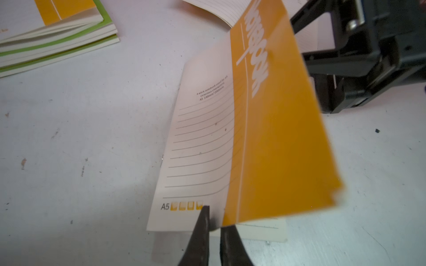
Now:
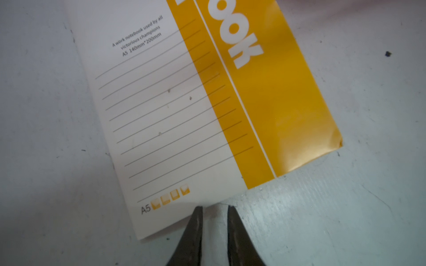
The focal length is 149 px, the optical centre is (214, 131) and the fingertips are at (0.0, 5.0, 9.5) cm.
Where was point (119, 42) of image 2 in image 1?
[200, 93]
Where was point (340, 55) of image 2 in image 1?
[342, 126]
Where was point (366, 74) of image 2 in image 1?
[361, 143]
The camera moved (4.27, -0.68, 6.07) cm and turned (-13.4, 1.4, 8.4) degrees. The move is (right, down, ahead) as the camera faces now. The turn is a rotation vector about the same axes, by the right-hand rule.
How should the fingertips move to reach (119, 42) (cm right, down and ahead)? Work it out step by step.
In image 1: (200, 93)
Lens distortion: small
Without the rotation = (200, 93) rotated by (13.4, -1.4, -8.4) degrees = (186, 56)
Shift in x = 186 - 119 = 67 px
Pixels from centre = 186 - 214 = -28 px
Depth = (focal length × move right - pixels from centre × move ahead) / shift = (149 × 4.27 - (-28) × 6.07) / 67 = (636.23 - (-169.96)) / 67 = 806.19 / 67 = 12.0 cm
Right of the camera ≈ -7.7 cm
Down from the camera ≈ -6.7 cm
Offset = (right, down, depth) - fingertips = (-7.7, -6.7, 12.0) - (0.0, 5.0, 9.5) = (-7.7, -11.7, 2.5) cm
Between the fingers? no
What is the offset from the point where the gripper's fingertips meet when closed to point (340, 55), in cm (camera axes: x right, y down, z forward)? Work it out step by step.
In image 1: (342, 126)
Lens distortion: small, but non-square pixels can throw off triangulation
Depth ≈ 15.0 cm
Right of the camera ≈ 12.7 cm
Down from the camera ≈ -7.2 cm
Offset = (right, down, depth) - fingertips = (12.7, -7.2, 15.0) - (0.0, 5.0, 9.5) = (12.7, -12.2, 5.5) cm
Between the fingers? no
